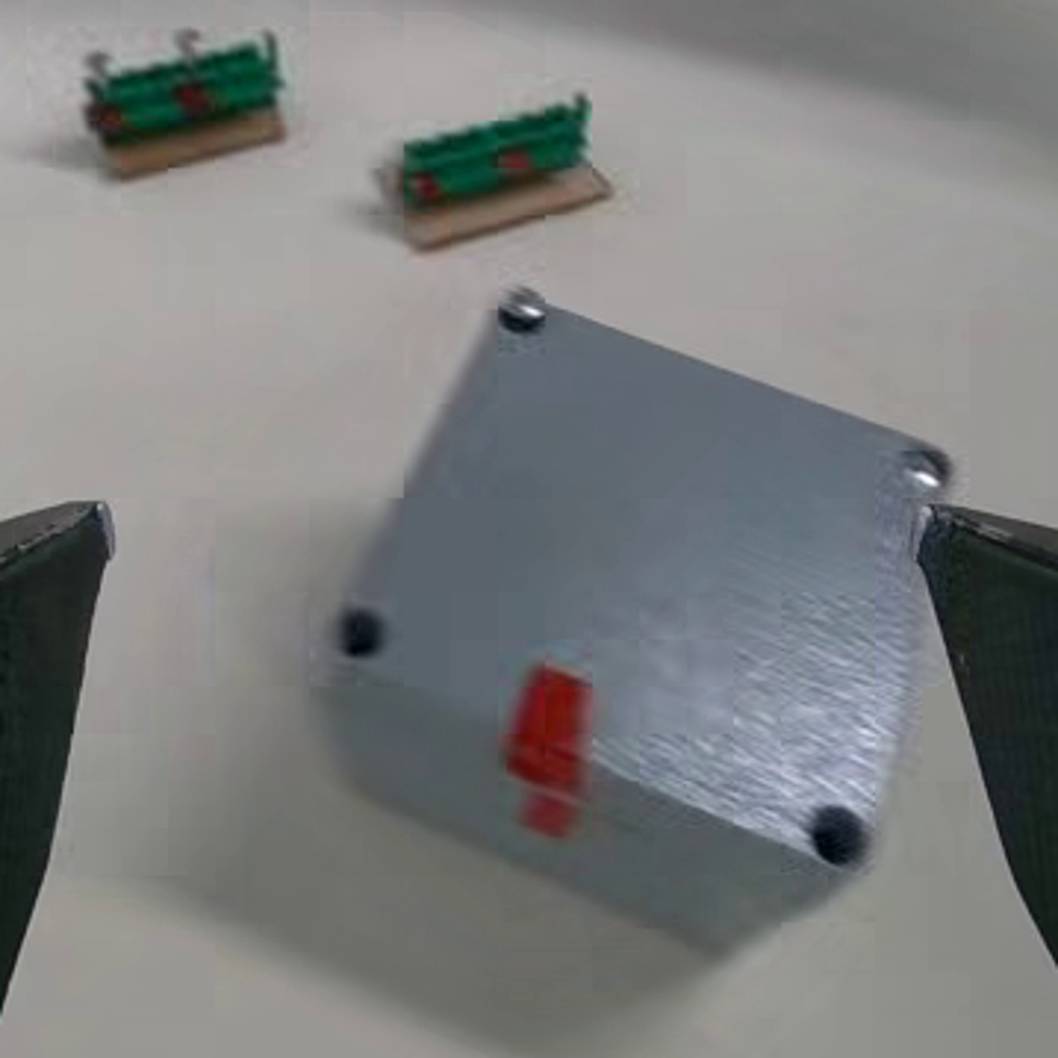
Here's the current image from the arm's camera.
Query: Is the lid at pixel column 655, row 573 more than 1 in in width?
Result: Yep.
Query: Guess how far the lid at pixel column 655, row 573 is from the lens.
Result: About 14.5 cm.
